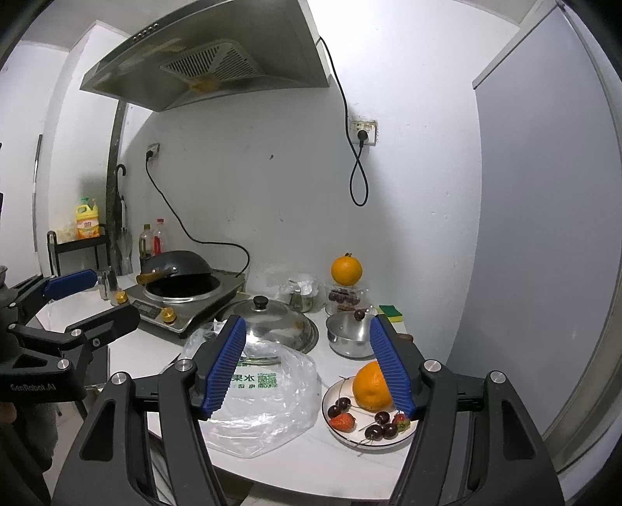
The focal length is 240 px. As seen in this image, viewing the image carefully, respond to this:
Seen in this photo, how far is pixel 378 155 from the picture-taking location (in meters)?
0.765

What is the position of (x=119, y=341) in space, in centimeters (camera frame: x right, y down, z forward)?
(-51.8, 23.8, 47.9)

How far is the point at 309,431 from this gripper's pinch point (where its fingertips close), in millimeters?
333

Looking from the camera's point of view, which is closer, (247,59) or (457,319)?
(247,59)

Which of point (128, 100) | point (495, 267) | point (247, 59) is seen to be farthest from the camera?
point (128, 100)

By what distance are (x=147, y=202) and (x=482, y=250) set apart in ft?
4.598

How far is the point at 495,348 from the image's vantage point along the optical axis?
0.390 m

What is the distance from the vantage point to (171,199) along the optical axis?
0.974 m

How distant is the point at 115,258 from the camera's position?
1.035 meters

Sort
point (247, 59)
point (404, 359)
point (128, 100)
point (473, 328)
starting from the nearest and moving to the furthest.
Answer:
point (404, 359), point (473, 328), point (247, 59), point (128, 100)

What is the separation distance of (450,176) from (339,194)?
16.46 inches

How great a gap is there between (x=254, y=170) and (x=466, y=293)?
949 millimetres

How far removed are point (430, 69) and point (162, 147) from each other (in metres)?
1.255

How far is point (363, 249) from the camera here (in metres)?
0.835

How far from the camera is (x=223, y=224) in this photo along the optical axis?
935 millimetres

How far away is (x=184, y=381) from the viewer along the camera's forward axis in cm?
6.7

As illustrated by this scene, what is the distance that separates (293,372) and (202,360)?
396 mm

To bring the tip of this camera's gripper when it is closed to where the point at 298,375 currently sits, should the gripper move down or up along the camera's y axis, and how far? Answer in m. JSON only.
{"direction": "down", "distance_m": 0.191}

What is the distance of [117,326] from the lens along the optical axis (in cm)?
10.7

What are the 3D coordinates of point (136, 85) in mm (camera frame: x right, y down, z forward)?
(-720, -714, 617)

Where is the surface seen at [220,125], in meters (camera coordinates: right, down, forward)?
(-0.371, -0.548, 0.865)

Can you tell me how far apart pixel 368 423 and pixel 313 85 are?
1.029 m

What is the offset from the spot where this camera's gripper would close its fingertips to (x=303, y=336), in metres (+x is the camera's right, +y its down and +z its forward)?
(-0.011, 0.183, 0.490)

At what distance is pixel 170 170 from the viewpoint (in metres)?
0.952

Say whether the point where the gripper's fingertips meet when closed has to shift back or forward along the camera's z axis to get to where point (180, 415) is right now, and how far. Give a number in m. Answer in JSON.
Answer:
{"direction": "back", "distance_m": 0.077}

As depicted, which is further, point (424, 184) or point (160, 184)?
point (160, 184)
